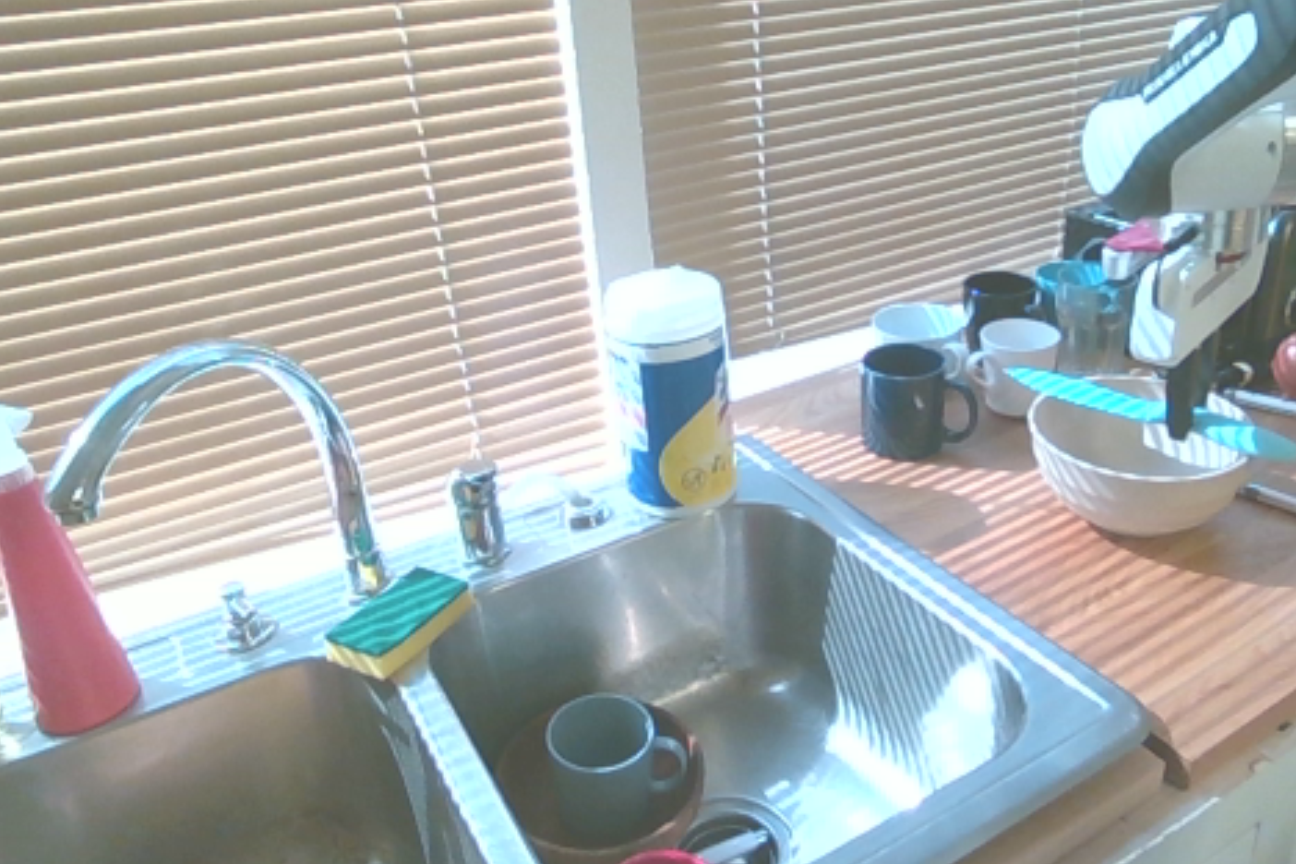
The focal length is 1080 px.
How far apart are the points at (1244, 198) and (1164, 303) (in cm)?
10.9
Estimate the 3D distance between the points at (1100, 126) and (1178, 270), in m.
0.151
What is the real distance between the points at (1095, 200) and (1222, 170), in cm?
8.3
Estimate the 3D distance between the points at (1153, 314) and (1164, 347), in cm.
2.7
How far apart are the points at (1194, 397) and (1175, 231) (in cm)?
15.2
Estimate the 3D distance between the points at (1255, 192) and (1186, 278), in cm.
10.2
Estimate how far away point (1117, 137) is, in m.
0.716
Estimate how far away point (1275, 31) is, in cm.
56.4
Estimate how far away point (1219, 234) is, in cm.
82.6
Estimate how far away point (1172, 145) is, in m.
0.666
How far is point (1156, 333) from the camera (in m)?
0.821
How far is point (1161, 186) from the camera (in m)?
0.714
